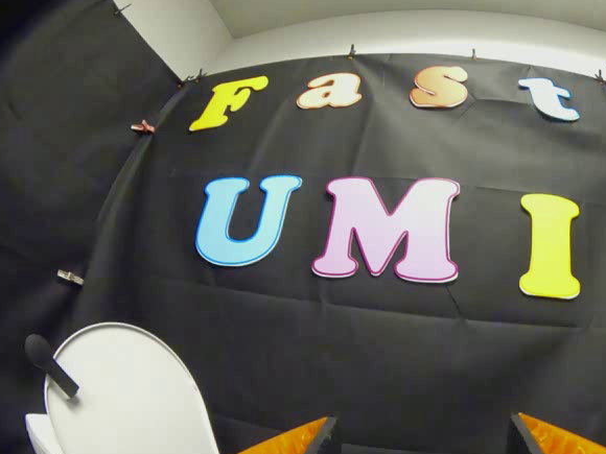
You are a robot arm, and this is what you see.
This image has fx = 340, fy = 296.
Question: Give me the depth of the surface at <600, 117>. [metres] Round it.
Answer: 0.82

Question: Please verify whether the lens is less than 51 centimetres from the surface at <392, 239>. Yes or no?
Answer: no

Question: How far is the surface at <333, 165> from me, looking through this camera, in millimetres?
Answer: 1010

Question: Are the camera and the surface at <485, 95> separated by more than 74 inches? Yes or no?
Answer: no

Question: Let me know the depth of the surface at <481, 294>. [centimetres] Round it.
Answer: 69

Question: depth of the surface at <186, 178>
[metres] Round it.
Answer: 1.21

